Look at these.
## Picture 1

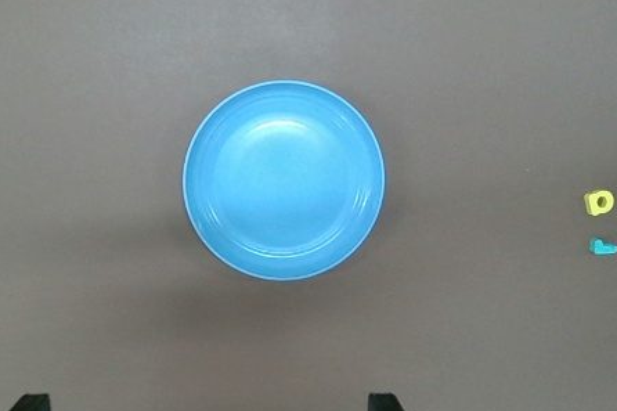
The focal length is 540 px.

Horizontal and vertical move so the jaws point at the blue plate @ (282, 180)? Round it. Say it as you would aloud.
Right by two inches, then up by two inches

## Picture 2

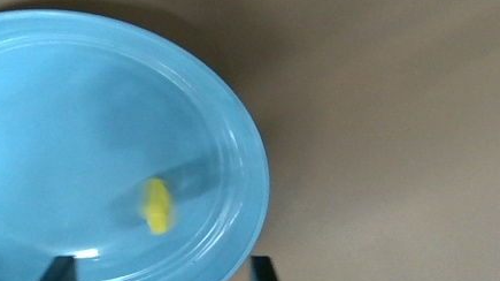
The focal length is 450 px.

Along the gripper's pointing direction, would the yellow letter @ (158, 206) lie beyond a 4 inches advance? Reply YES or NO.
NO

